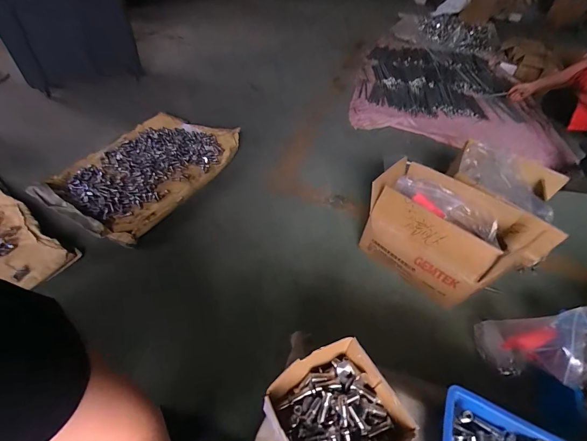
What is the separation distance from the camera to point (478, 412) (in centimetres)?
39.1

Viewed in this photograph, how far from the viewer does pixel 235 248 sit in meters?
1.106

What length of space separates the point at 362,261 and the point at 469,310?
0.349m

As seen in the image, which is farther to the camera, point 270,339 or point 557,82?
point 557,82

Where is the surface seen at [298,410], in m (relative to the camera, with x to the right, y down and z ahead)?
(0.007, 0.252, 0.399)

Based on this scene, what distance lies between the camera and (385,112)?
185.5cm

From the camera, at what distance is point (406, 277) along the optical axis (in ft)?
3.045

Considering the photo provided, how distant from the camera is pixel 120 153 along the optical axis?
1333 mm

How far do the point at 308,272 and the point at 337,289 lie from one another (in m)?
0.120

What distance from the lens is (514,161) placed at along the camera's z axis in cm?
105.2

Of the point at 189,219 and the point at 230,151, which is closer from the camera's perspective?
the point at 189,219

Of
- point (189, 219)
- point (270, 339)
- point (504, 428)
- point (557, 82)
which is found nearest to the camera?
point (504, 428)

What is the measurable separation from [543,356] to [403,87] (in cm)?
192.8

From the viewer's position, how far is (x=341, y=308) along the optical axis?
98.9 cm

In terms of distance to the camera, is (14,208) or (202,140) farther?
(202,140)

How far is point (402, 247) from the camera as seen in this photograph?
35.38 inches

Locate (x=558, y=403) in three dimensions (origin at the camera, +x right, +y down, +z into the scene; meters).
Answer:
(0.617, 0.425, 0.700)

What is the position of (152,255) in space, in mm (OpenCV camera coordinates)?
(-471, 116, 1008)

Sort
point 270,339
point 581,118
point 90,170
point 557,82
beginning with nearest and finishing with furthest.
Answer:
point 270,339
point 90,170
point 581,118
point 557,82

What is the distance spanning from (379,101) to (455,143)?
56.2 cm

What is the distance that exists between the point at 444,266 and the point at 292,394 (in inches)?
23.51

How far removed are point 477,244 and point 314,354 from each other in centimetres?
56.6

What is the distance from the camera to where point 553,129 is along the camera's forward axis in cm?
192.7
